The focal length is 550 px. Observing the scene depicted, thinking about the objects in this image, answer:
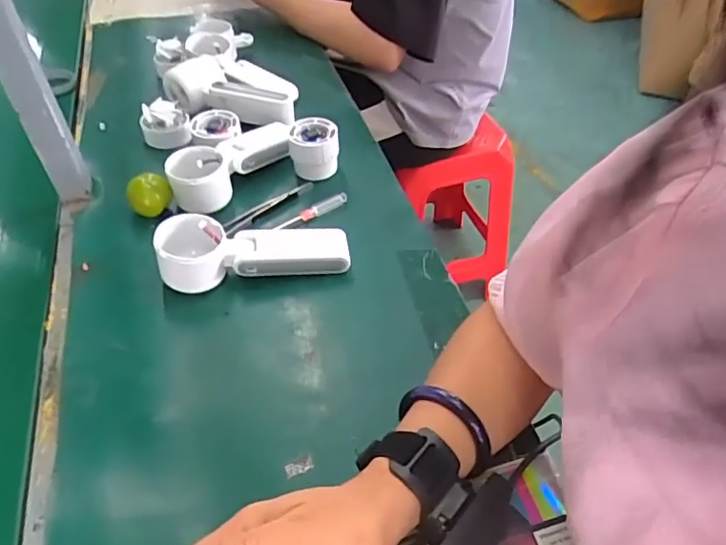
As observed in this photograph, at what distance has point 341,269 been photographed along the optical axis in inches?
20.38

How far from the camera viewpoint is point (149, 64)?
2.704ft

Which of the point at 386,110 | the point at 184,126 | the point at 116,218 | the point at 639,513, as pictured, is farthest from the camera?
the point at 386,110

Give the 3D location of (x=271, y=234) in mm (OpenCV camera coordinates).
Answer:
(-84, -35, 515)

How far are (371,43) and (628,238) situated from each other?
695mm

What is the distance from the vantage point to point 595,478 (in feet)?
0.90

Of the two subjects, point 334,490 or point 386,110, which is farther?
point 386,110

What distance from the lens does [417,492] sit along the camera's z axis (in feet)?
1.03

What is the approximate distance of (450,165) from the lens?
3.716 feet

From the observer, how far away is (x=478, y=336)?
396mm

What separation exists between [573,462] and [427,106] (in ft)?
2.77

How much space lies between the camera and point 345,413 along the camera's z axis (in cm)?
42.2

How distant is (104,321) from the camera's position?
494 millimetres

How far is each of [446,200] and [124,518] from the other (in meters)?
1.39

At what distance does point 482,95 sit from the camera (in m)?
1.03

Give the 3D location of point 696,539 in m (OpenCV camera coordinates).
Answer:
(0.153, 0.123, 0.244)

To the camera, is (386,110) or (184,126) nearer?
(184,126)

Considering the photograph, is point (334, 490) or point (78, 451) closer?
point (334, 490)

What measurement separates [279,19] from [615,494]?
0.87 meters

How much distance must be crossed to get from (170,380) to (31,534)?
13.2 cm

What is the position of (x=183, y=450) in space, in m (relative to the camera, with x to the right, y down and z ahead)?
(-0.130, 0.129, 0.405)

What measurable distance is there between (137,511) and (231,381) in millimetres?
110

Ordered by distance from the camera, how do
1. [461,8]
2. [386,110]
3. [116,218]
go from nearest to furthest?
1. [116,218]
2. [461,8]
3. [386,110]
